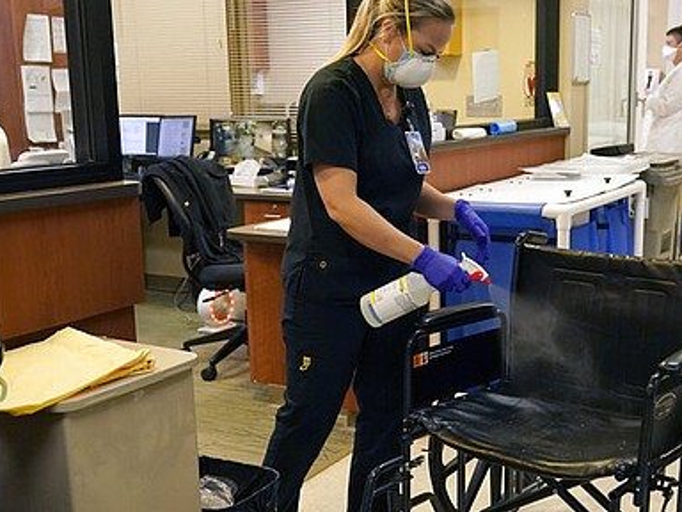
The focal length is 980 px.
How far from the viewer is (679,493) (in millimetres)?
2082

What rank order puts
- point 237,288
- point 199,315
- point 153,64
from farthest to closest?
point 153,64, point 199,315, point 237,288

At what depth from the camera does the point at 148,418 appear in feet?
6.55

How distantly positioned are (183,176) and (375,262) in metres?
2.40

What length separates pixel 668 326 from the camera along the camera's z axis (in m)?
2.28

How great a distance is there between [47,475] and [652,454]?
3.97 feet

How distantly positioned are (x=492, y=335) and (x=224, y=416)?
5.52ft

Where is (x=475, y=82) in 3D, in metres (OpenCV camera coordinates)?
(0.74, -0.95, 5.37)

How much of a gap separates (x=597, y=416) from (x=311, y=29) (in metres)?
4.10

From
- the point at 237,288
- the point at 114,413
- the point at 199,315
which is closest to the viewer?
the point at 114,413

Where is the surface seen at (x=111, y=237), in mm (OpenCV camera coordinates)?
(-586, -45, 2602)

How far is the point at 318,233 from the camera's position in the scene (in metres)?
2.36

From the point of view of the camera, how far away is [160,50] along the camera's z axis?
21.1 ft

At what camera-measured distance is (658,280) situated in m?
2.30

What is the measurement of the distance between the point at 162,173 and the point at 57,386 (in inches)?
110

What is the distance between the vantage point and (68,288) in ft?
8.16

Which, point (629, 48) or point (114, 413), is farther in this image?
point (629, 48)

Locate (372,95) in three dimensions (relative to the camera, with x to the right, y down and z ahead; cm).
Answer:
(8, -38, 235)

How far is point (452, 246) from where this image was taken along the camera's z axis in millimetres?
3780

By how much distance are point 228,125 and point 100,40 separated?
11.0ft

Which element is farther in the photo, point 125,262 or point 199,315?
point 199,315

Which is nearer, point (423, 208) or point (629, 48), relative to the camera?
point (423, 208)

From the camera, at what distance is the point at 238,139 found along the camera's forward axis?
5924mm
